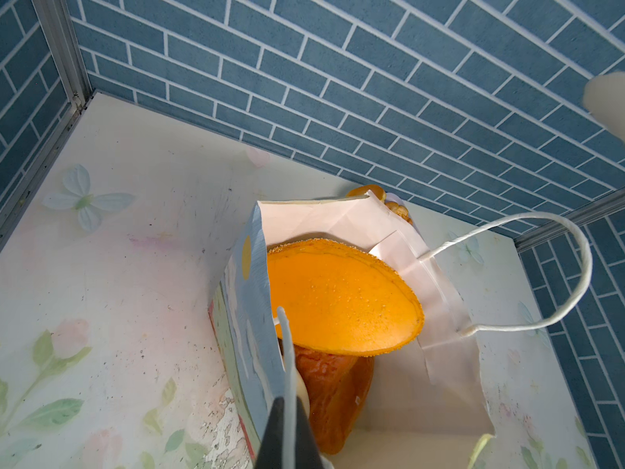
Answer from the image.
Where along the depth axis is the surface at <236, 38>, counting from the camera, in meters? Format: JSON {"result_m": 0.446}
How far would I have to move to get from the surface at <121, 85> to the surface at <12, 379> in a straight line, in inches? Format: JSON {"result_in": 19.4}
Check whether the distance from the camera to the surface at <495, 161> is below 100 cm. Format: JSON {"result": true}
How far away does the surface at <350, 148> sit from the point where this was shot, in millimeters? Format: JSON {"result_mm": 621}
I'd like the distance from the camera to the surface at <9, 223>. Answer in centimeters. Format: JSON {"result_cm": 33.0}
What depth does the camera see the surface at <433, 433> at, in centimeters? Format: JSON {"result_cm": 20.1}
